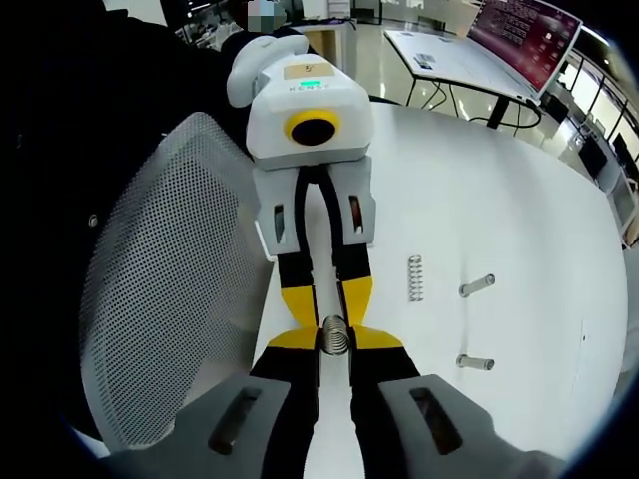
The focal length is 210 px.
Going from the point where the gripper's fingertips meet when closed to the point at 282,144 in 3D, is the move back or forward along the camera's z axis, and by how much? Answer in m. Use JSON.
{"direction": "back", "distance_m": 0.019}

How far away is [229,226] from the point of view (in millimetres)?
225

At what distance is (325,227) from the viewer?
26.3cm

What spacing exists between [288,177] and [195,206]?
0.378 feet

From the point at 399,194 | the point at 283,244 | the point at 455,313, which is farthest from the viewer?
the point at 399,194

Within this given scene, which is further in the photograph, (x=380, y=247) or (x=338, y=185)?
(x=380, y=247)

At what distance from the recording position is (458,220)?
0.831ft

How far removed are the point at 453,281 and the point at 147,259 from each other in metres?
0.324

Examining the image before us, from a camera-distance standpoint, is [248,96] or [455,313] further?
[455,313]

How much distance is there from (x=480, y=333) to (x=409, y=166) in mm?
260

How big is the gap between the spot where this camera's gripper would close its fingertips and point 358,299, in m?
0.026

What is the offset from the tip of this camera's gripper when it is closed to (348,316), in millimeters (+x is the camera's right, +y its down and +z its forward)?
(10, -7, 8)

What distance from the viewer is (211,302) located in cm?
20.1

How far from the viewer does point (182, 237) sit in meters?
0.170

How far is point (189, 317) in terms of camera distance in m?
0.173

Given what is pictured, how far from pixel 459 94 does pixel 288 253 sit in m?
2.482

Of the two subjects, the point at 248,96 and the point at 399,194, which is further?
the point at 399,194

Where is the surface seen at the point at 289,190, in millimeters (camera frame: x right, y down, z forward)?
(-26, -30, 139)

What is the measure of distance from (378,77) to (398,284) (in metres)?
2.376

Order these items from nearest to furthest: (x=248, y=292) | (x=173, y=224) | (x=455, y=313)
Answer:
(x=173, y=224) → (x=455, y=313) → (x=248, y=292)

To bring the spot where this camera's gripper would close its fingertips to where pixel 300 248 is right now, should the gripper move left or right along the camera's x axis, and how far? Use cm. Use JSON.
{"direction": "left", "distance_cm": 2.2}

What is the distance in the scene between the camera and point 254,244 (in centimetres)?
26.2

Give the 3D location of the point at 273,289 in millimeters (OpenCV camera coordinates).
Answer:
(-64, 64, 235)

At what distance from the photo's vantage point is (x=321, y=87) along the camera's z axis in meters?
0.077

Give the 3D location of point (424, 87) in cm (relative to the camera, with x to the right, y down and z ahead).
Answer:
(94.3, -144.2, 153.2)

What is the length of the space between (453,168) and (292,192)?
291 mm

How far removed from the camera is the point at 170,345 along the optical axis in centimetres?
14.7
